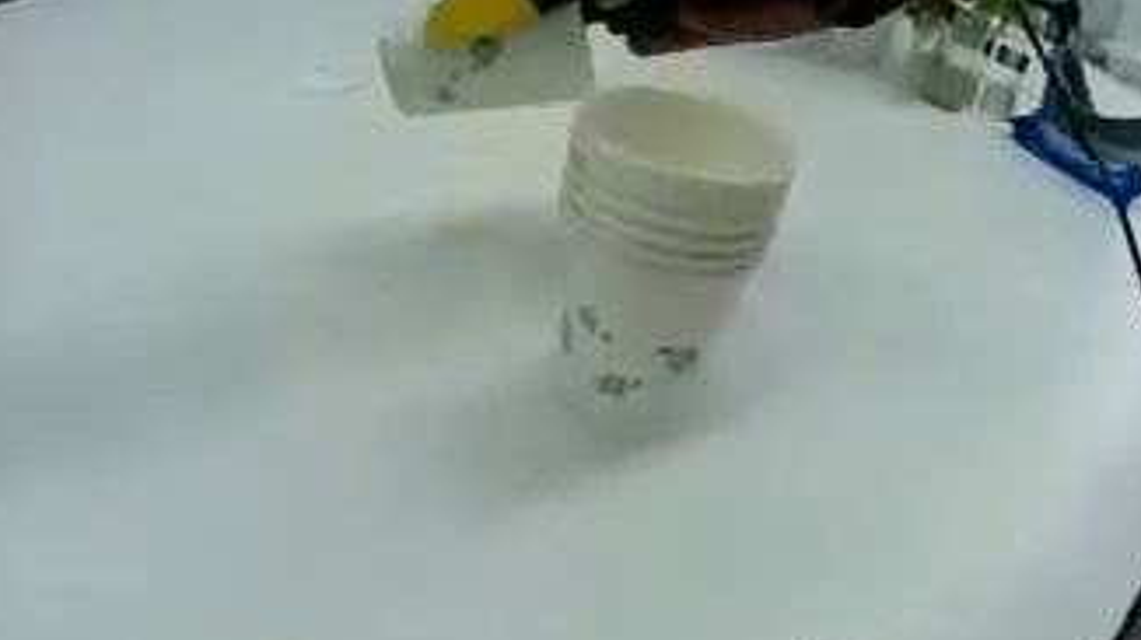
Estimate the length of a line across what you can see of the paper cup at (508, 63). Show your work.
Real size ≈ 8.5 cm
Opposite edges: (385, 77), (590, 54)
Size in pixels = sqrt((590 - 385)^2 + (77 - 54)^2) = 206 px
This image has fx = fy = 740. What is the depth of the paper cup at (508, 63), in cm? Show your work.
Depth = focal length * real size / size in pixels = 740 * 8.5 / 206 = 30.5 cm
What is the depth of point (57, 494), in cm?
21.4
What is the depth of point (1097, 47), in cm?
281.2
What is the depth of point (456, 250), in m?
0.37
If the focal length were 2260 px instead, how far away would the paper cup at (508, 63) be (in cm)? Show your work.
Depth = focal length * real size / size in pixels = 2260 * 8.5 / 206 = 93.3 cm
